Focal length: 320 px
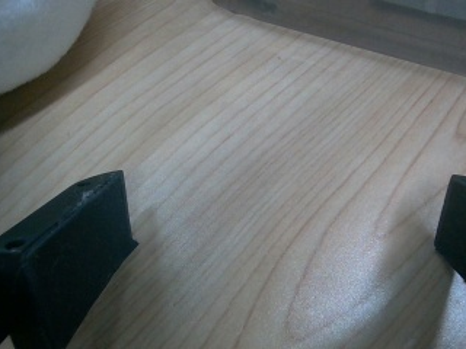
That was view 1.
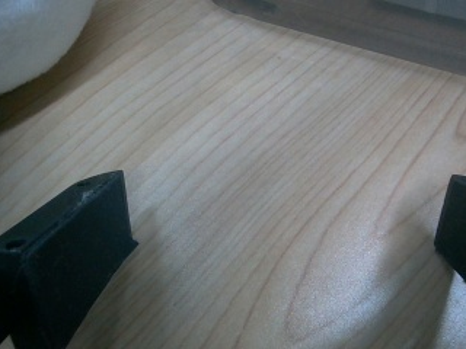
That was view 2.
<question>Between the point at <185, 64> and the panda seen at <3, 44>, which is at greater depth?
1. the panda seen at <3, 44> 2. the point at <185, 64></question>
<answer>2</answer>
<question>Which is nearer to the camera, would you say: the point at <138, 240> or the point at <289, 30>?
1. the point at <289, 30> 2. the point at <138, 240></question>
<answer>2</answer>
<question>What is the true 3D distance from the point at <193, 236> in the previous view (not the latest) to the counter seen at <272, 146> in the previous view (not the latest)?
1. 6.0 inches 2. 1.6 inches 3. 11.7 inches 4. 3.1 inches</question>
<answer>2</answer>
